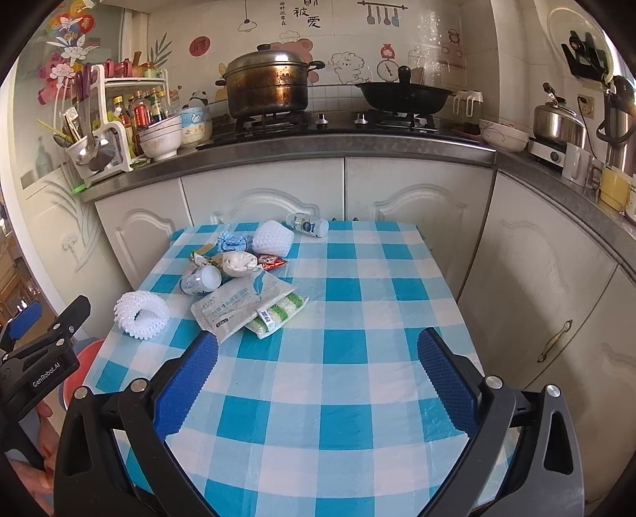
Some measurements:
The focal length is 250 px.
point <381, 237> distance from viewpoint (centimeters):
52
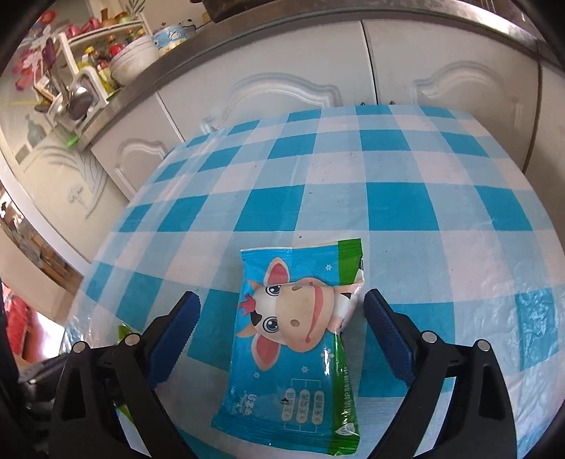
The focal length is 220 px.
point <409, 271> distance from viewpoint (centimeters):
12
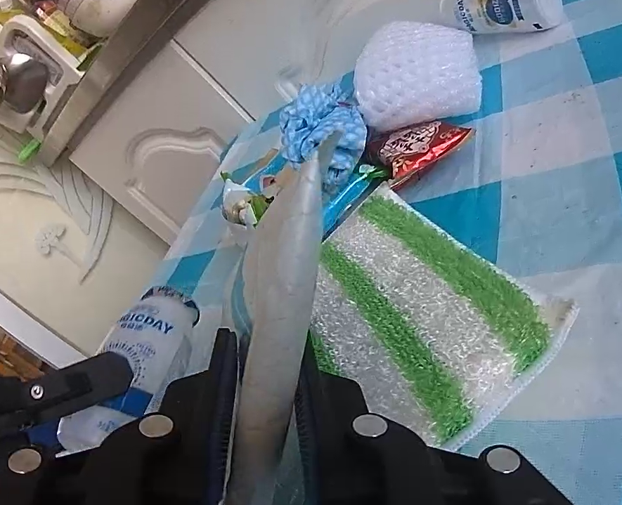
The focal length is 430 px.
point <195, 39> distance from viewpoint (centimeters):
42
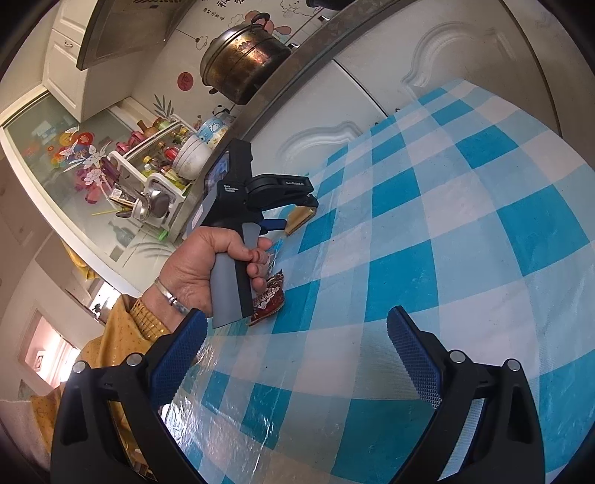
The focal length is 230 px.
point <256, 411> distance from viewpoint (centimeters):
17
